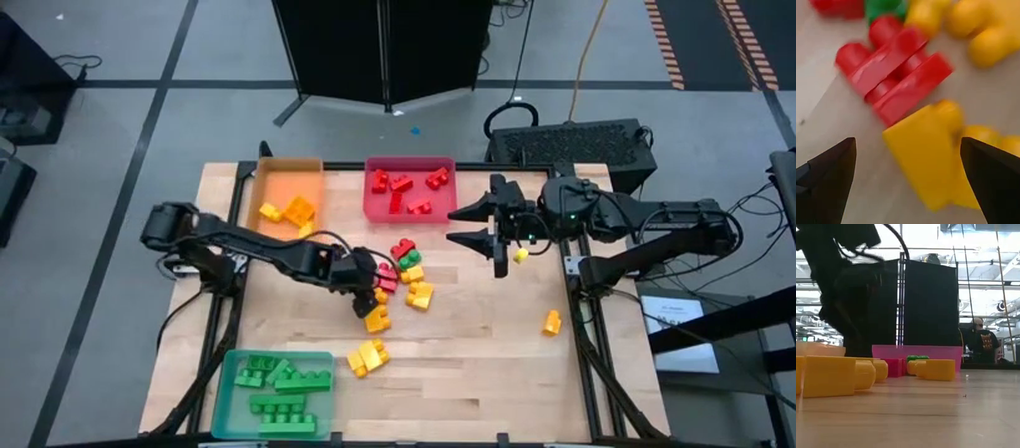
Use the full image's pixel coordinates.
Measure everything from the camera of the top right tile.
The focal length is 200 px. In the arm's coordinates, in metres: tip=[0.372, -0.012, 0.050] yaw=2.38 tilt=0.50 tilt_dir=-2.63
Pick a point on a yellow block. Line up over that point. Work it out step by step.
Yellow block: pixel (927, 155)
Going straight down, the gripper lands at: (899, 147)
Offset right in the picture ≈ 0.018 m
Offset up in the picture ≈ -0.005 m
Picture right, in the arm's axes = (cos(yaw), sin(yaw)) = (cos(2.38), sin(2.38)) = (-0.724, 0.690)
Picture up, in the arm's axes = (-sin(yaw), cos(yaw)) = (-0.690, -0.724)
Move = offset right × picture right + offset up × picture up = 0.018 × (-0.724, 0.690) + (-0.005) × (-0.690, -0.724) = (-0.010, 0.016) m
Goal = tip + move = (0.372, -0.012) + (-0.010, 0.016) = (0.362, 0.004) m
Distance to move = √((-0.010)² + 0.016²) = 0.019 m
Lined up before the move (within 0.02 m)? 0.019 < 0.02, so yes
